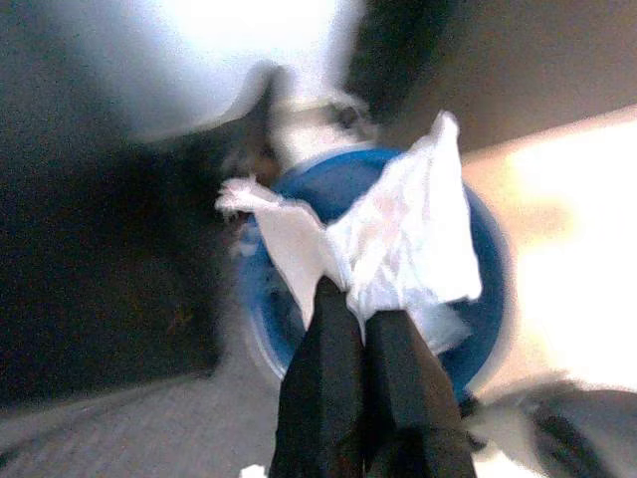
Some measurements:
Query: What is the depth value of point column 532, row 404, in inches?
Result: 15.0 inches
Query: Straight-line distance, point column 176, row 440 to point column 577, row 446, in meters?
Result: 0.567 meters
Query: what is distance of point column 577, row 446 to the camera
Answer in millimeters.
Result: 327 millimeters
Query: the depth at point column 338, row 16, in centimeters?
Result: 57.9 centimeters
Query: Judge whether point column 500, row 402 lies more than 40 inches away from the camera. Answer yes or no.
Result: No
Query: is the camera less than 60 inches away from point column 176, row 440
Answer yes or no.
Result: Yes
